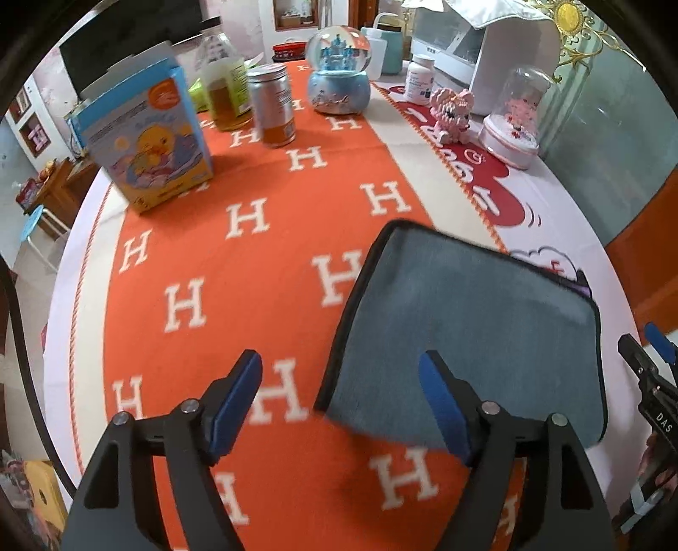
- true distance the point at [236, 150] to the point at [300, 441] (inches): 14
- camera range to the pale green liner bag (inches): No pale green liner bag in this image.
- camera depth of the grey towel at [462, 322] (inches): 8
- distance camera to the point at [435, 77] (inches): 14
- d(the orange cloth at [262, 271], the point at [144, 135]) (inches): 8
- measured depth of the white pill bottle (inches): 13
